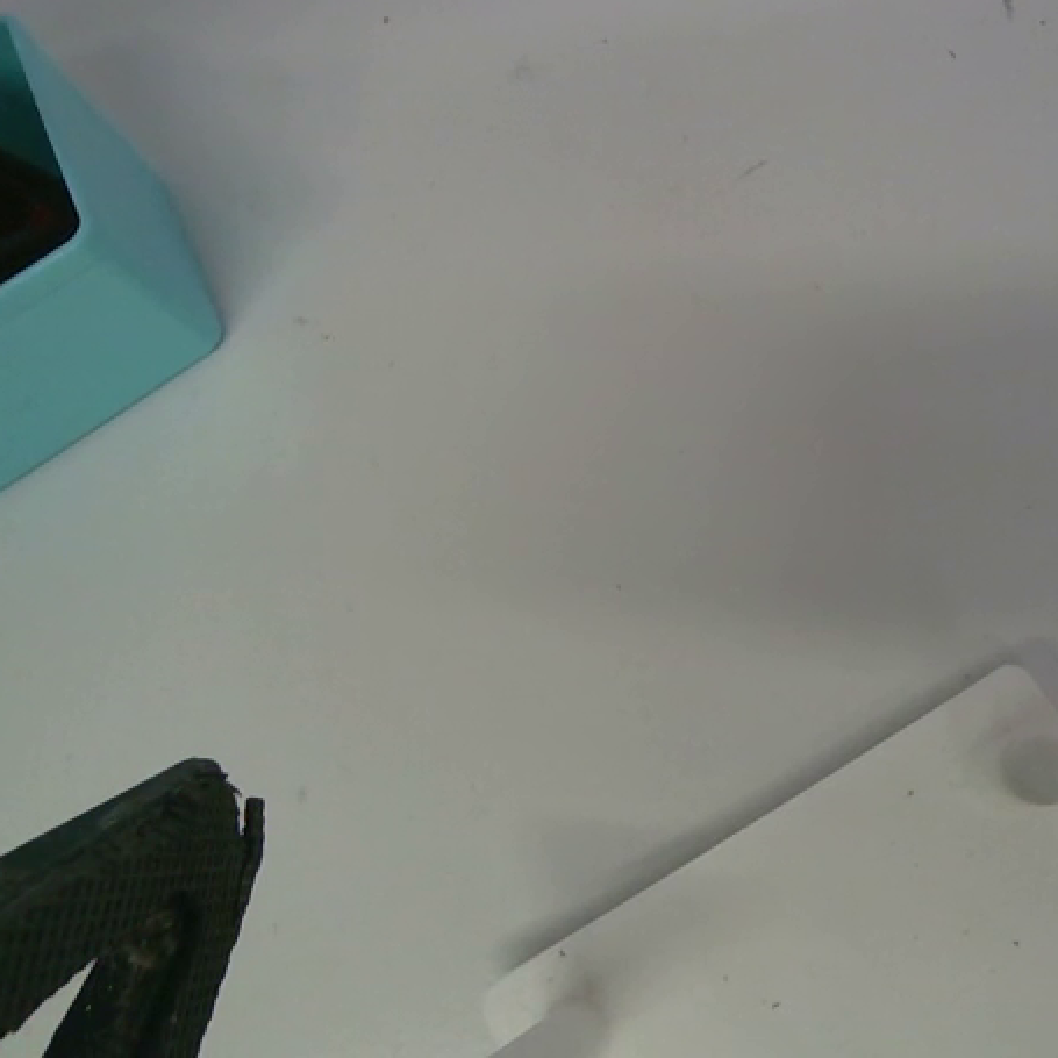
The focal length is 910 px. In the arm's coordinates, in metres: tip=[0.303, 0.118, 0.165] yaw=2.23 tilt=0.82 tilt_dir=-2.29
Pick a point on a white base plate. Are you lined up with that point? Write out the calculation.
White base plate: pixel (914, 908)
Spot straight below the gripper: (781, 822)
Offset right in the image: about 0.030 m
Offset up in the image: about -0.019 m
Image right, in the arm's axes = (cos(yaw), sin(yaw)) = (cos(2.23), sin(2.23)) = (-0.612, 0.790)
Image up, in the arm's axes = (-sin(yaw), cos(yaw)) = (-0.790, -0.612)
Move = offset right * image right + offset up * image up = 0.030 * (-0.612, 0.790) + (-0.019) * (-0.790, -0.612) = (-0.003, 0.035) m
New position = tip + move = (0.303, 0.118) + (-0.003, 0.035) = (0.300, 0.153) m
Length of the move = sqrt((-0.003)^2 + 0.035^2) = 0.035 m
Lined up (within 0.02 m)? 0.035 >= 0.02, so no
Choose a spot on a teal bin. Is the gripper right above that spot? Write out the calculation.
Teal bin: pixel (56, 349)
Spot straight below the gripper: (781, 822)
Offset right in the image: about -0.215 m
Offset up in the image: about 0.140 m
Image right, in the arm's axes = (cos(yaw), sin(yaw)) = (cos(2.23), sin(2.23)) = (-0.612, 0.790)
Image up, in the arm's axes = (-sin(yaw), cos(yaw)) = (-0.790, -0.612)
Move = offset right * image right + offset up * image up = -0.215 * (-0.612, 0.790) + 0.140 * (-0.790, -0.612) = (0.021, -0.256) m
New position = tip + move = (0.303, 0.118) + (0.021, -0.256) = (0.324, -0.138) m
Length of the move = sqrt(0.021^2 + (-0.256)^2) = 0.257 m
Lined up (within 0.02 m)? 0.257 >= 0.02, so no
